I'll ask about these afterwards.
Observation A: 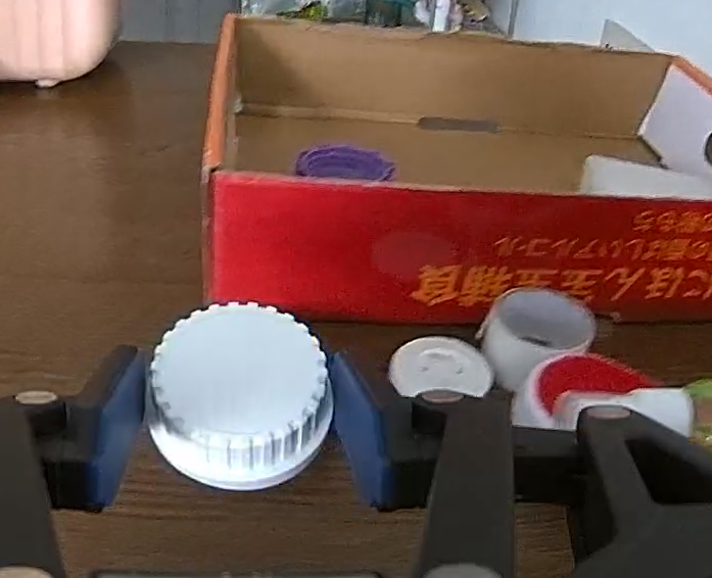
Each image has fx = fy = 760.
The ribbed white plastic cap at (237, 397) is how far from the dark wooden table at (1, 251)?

roughly 10.0 inches

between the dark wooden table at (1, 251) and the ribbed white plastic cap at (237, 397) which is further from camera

the dark wooden table

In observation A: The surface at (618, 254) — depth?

roughly 13.0 inches

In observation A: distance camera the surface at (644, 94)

roughly 21.1 inches

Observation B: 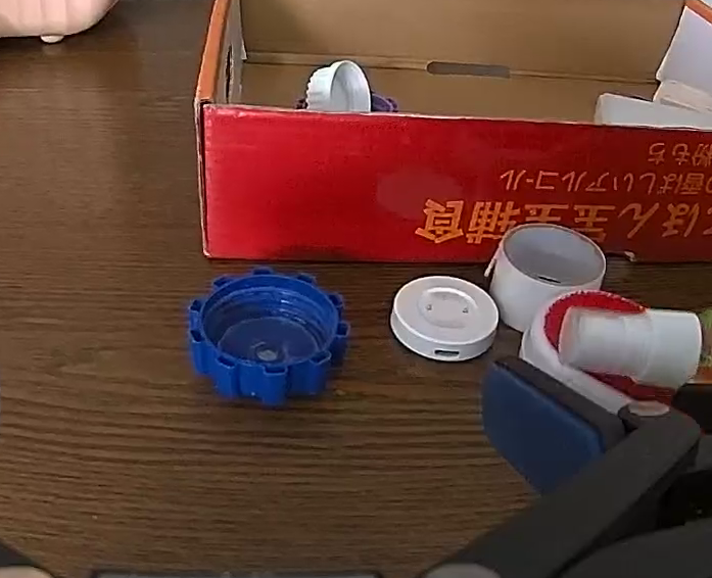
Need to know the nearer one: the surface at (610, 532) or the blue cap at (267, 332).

the surface at (610, 532)

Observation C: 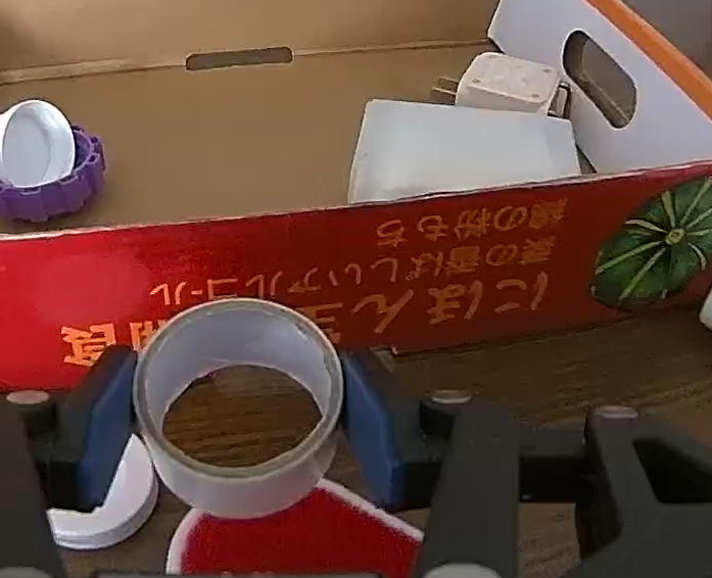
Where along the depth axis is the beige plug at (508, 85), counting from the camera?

roughly 13.2 inches

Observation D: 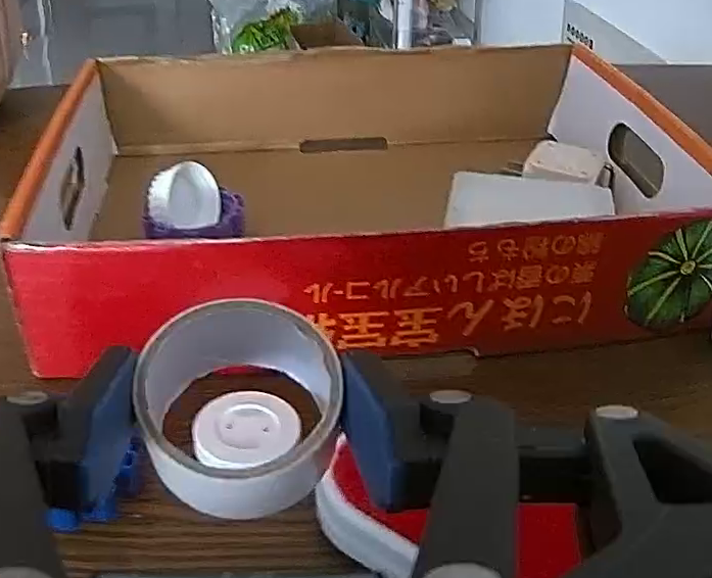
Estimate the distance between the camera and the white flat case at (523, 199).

roughly 14.6 inches

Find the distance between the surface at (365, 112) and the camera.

roughly 19.8 inches

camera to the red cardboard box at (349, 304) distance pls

roughly 12.0 inches

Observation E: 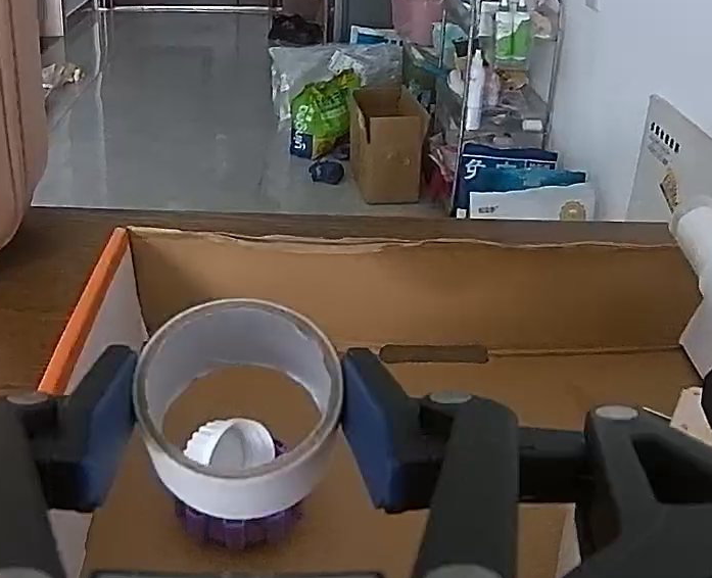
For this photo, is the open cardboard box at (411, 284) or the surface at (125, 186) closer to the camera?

the open cardboard box at (411, 284)

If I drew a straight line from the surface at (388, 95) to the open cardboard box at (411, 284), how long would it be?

roughly 83.1 inches

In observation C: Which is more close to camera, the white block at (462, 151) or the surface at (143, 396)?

the surface at (143, 396)

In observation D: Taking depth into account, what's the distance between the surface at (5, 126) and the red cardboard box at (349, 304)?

roughly 14.7 inches

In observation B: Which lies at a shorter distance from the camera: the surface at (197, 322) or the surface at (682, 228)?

the surface at (197, 322)

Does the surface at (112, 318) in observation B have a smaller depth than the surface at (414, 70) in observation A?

yes

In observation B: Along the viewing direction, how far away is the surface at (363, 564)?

roughly 8.3 inches

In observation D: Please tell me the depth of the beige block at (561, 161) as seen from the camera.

roughly 16.9 inches

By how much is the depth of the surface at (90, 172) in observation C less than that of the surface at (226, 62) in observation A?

3.4 inches

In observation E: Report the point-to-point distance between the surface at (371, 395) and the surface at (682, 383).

roughly 13.2 inches

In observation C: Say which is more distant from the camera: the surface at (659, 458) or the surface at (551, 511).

the surface at (551, 511)

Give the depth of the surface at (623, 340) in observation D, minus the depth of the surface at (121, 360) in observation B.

3.2 inches

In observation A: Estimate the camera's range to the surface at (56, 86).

roughly 20.2 inches

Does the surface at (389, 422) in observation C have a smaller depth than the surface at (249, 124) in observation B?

yes

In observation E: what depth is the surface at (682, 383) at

roughly 15.8 inches

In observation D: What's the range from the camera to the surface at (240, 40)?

roughly 99.7 inches

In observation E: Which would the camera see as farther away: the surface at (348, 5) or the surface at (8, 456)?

the surface at (348, 5)

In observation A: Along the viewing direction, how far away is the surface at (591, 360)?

roughly 11.4 inches

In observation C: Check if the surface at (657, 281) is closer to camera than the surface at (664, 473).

no

